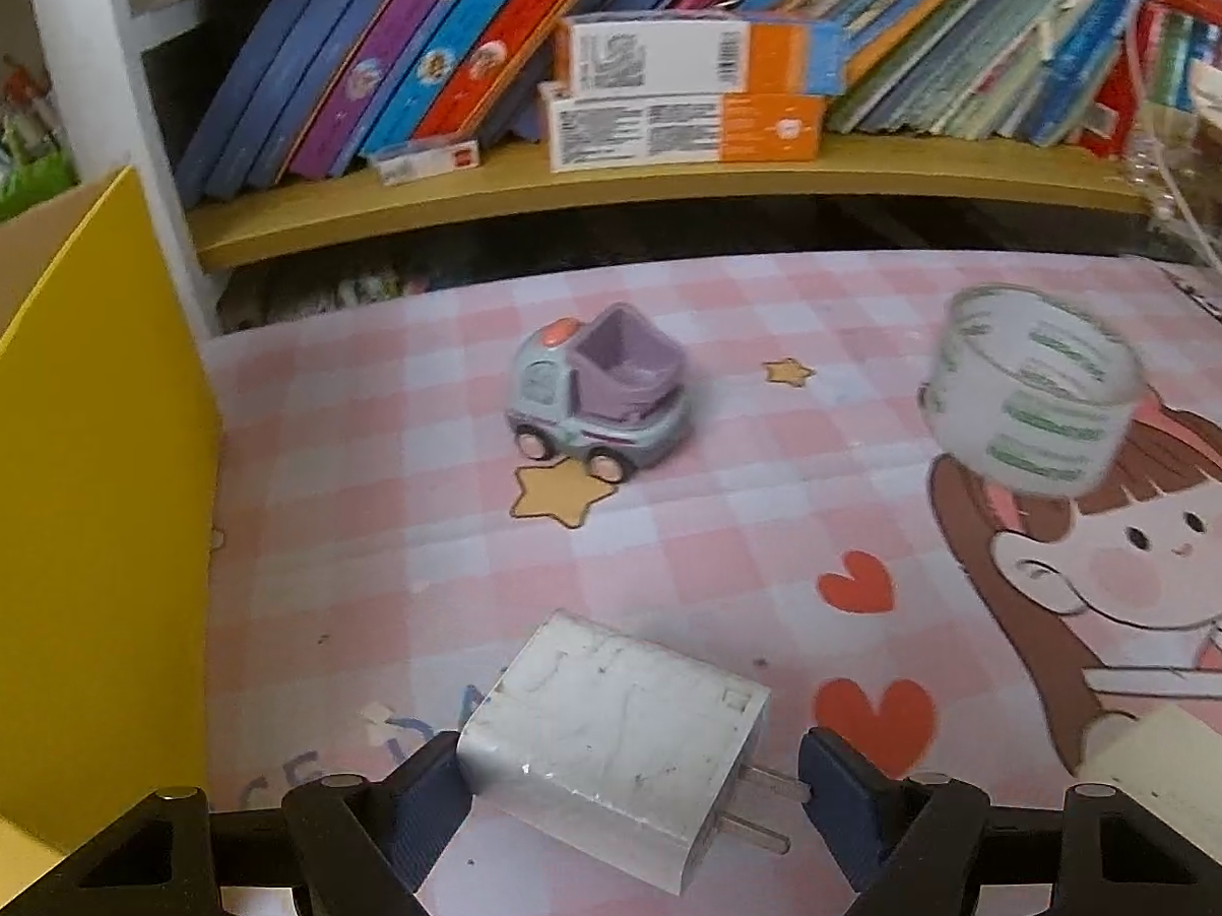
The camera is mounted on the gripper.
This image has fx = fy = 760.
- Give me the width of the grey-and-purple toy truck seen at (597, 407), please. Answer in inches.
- ~2.3 inches.
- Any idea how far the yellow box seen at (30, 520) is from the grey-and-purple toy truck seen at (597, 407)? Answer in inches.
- ~6.7 inches.
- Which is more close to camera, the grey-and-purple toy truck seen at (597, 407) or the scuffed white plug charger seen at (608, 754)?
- The scuffed white plug charger.
